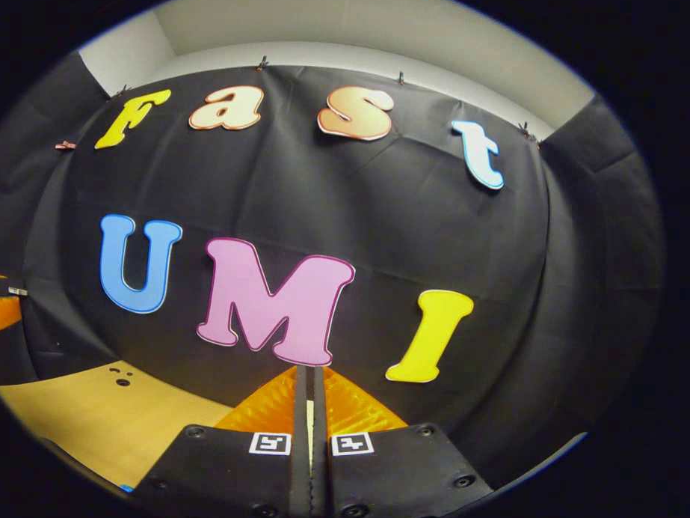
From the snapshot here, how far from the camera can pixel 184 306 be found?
1.592 feet

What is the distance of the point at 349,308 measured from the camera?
523mm

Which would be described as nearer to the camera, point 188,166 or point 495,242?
point 188,166

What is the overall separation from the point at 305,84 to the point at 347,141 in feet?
0.997

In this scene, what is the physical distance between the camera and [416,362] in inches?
21.32

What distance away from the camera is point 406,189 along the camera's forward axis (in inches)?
21.10

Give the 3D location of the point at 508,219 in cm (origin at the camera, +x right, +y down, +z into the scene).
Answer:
(48.2, -12.9, 56.3)

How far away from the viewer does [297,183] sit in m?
0.515

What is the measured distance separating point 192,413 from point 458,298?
84.8 cm

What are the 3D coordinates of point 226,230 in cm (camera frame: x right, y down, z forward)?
(-26.8, -7.5, 49.5)

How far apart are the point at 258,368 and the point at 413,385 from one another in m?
0.422

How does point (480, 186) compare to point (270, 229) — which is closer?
point (270, 229)

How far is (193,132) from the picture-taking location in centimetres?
48.2

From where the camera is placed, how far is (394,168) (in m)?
0.536

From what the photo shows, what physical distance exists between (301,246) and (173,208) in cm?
35.6

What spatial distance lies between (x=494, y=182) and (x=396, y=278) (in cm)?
44.7

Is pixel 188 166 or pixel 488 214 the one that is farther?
pixel 488 214

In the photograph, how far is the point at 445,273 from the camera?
0.538 metres

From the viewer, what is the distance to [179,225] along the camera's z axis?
0.478m

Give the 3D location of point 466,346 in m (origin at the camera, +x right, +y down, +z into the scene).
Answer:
(0.343, 0.263, 0.550)

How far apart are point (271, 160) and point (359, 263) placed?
34.5cm
